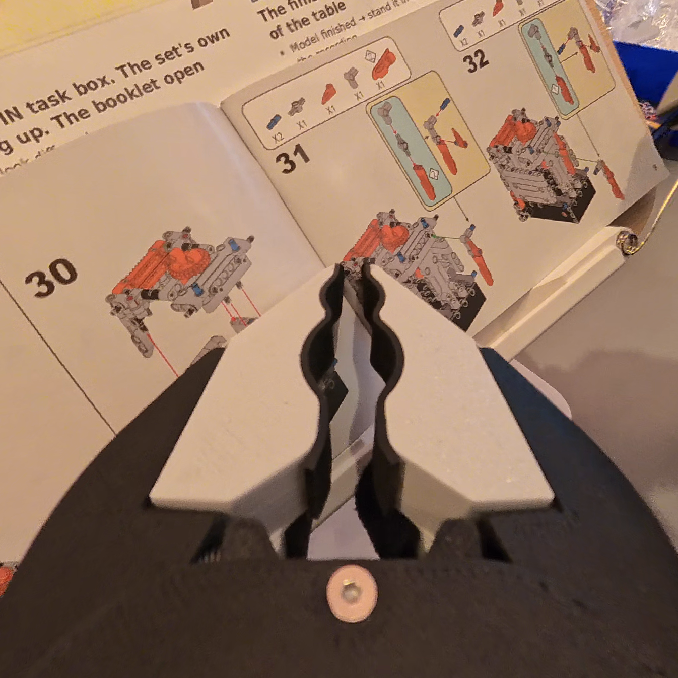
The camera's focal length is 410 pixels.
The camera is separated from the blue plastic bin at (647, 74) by 414mm.
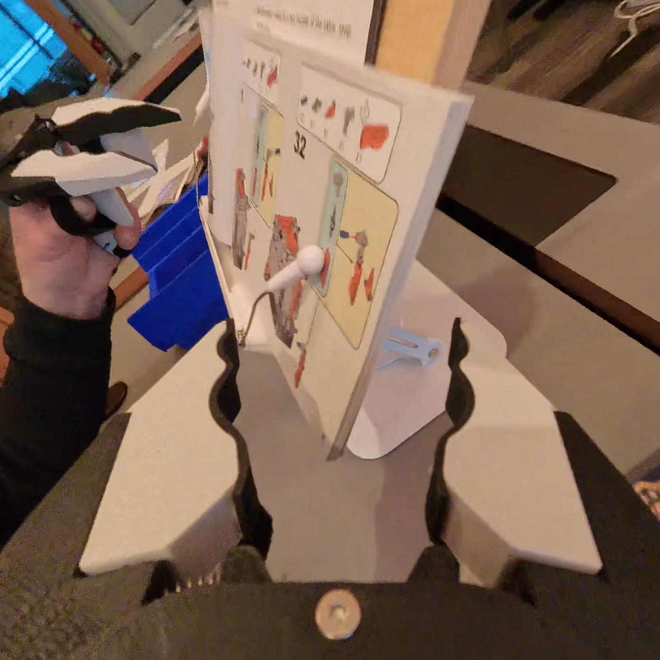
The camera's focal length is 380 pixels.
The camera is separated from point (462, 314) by 350mm.
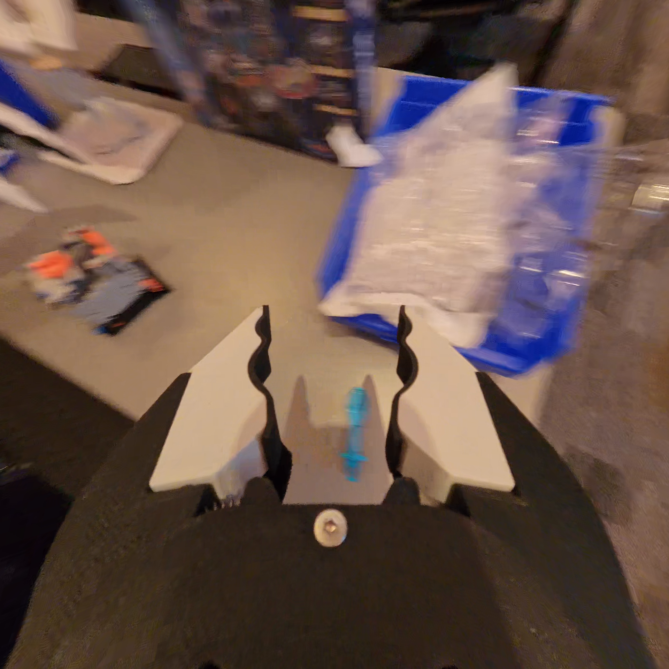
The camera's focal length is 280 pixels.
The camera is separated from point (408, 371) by 101mm.
